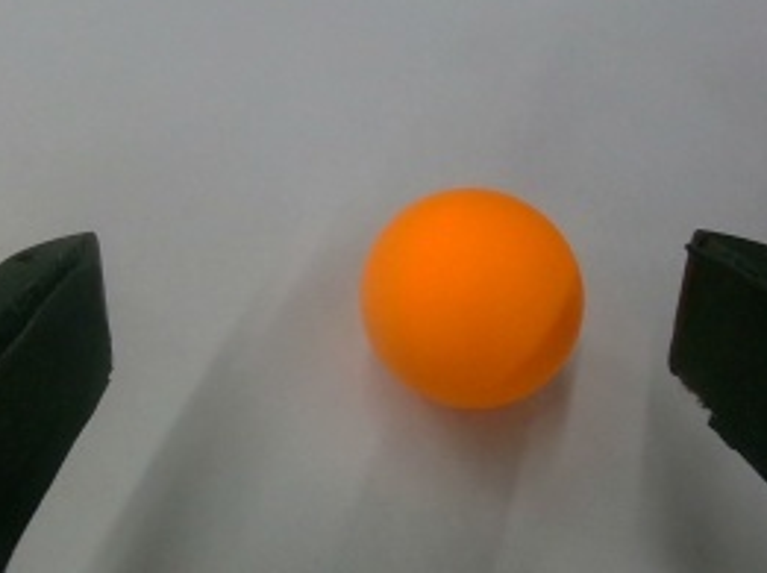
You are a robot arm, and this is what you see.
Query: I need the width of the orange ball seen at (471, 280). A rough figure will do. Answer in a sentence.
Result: Side to side, the width of the orange ball seen at (471, 280) is about 38 mm.
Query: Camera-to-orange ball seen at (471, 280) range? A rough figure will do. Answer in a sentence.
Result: The orange ball seen at (471, 280) is at a depth of 102 mm.
